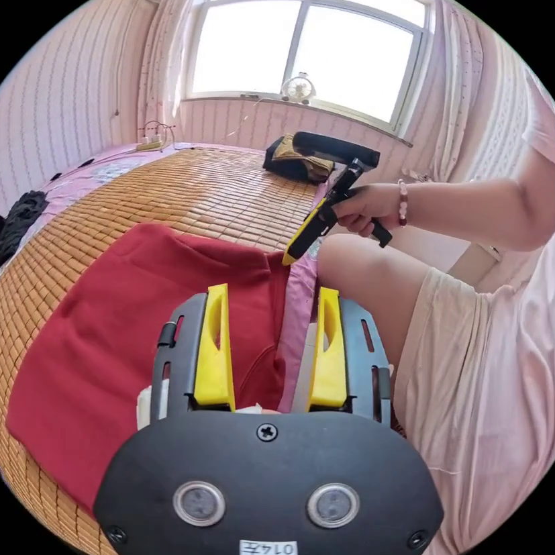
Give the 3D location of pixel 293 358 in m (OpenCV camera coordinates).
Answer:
(0.023, 0.111, 0.247)

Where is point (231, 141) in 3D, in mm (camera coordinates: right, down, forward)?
(-414, -1231, 1434)

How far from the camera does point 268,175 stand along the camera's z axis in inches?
26.43

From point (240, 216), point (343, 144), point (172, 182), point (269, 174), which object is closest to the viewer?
point (343, 144)

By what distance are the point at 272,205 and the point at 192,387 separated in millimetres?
497

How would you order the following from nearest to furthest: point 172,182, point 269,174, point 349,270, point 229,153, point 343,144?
point 343,144, point 349,270, point 172,182, point 269,174, point 229,153

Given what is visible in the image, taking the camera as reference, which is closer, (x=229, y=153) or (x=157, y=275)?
(x=157, y=275)

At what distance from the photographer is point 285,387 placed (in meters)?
0.210

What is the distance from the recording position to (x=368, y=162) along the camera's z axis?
0.691 ft

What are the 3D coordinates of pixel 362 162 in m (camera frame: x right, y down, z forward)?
(0.113, -0.155, 0.211)

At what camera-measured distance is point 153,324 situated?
206mm

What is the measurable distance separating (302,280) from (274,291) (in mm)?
82

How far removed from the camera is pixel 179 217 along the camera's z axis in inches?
15.57

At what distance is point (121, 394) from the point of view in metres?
0.143

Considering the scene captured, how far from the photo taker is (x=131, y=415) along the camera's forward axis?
13.1 centimetres

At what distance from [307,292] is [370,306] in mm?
117

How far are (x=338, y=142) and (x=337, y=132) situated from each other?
1.456 meters

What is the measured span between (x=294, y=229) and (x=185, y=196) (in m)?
0.327

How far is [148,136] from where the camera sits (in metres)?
0.899

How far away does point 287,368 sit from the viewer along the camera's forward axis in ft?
0.755

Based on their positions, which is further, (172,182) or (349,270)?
(172,182)

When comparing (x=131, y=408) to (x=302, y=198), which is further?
(x=302, y=198)

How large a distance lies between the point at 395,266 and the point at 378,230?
0.061m
